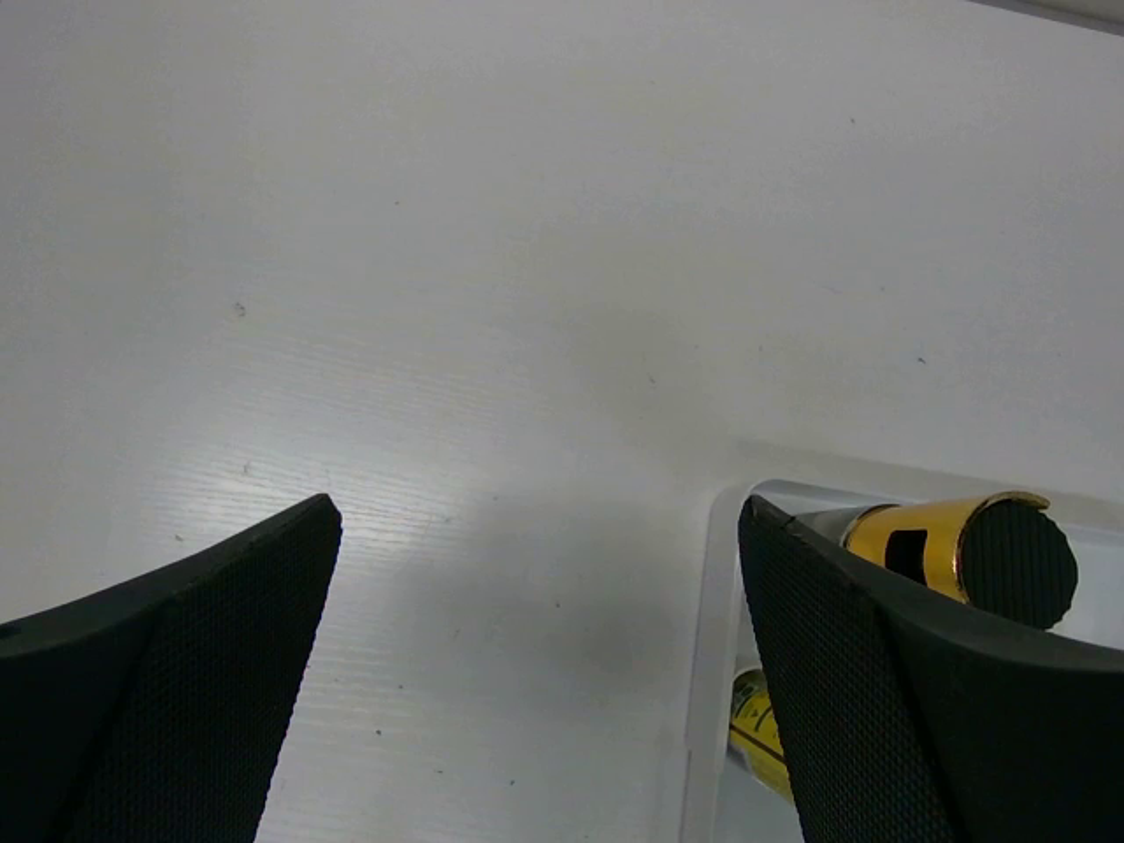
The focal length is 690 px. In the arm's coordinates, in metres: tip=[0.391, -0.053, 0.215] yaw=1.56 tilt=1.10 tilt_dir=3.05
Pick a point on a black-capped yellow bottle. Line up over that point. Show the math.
Black-capped yellow bottle: pixel (984, 554)
Going straight down, the gripper lands at: (491, 544)
Offset right in the image: about 0.129 m
Offset up in the image: about -0.009 m
Image right, in the arm's axes = (cos(yaw), sin(yaw)) = (cos(1.56), sin(1.56)) = (0.011, 1.000)
Image up, in the arm's axes = (-sin(yaw), cos(yaw)) = (-1.000, 0.011)
Move = offset right * image right + offset up * image up = 0.129 * (0.011, 1.000) + (-0.009) * (-1.000, 0.011) = (0.010, 0.129) m
Goal = tip + move = (0.391, -0.053) + (0.010, 0.129) = (0.401, 0.076) m
Distance to move = sqrt(0.010^2 + 0.129^2) = 0.129 m
Lined up to begin with (within 0.02 m)? 0.129 >= 0.02, so no
